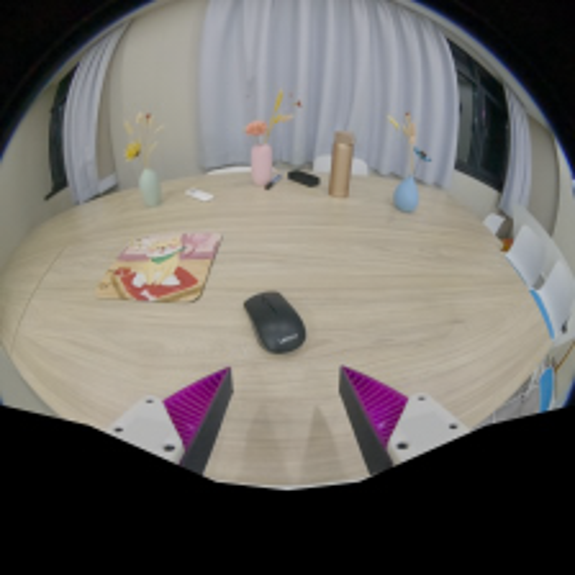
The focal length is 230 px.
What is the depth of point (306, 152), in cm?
115.1
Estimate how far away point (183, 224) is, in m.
0.52
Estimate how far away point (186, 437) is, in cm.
7.4
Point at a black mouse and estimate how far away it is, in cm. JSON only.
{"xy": [278, 327], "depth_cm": 27.2}
